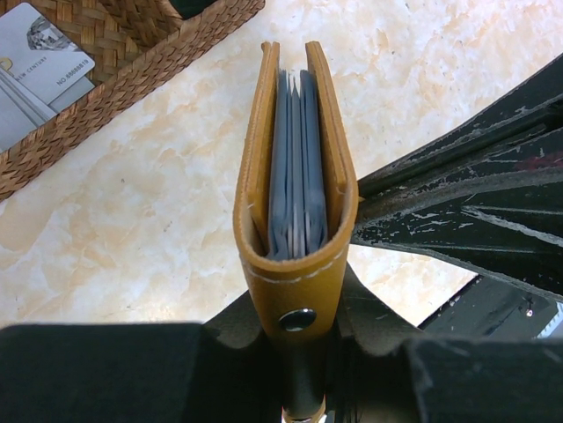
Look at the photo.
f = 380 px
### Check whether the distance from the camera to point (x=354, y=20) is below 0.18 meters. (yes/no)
No

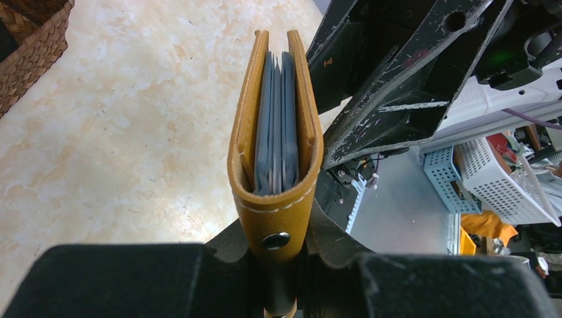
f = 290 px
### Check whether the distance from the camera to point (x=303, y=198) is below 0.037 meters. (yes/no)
No

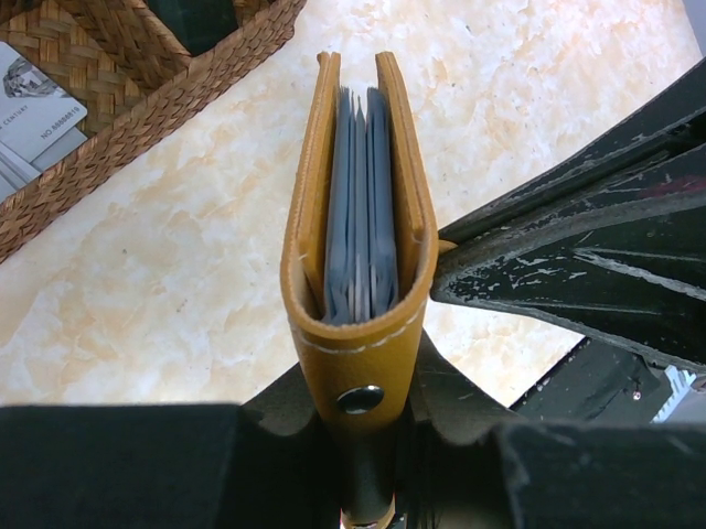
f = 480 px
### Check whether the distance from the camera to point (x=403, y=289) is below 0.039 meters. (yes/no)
No

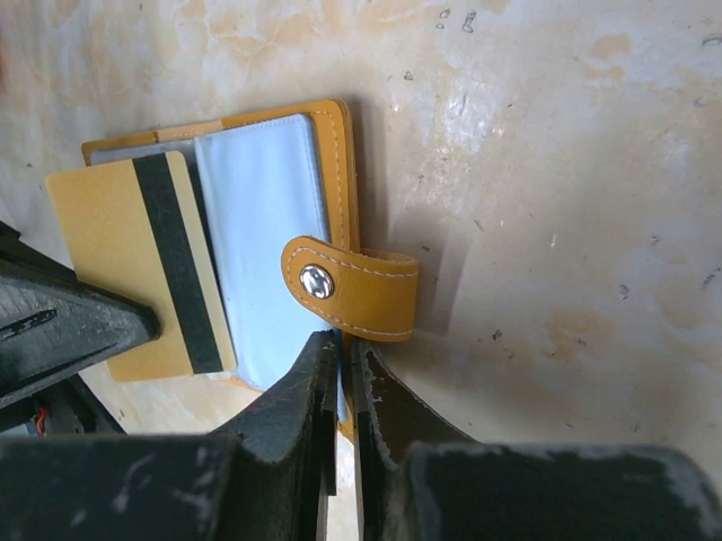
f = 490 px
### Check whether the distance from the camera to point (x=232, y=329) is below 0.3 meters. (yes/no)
Yes

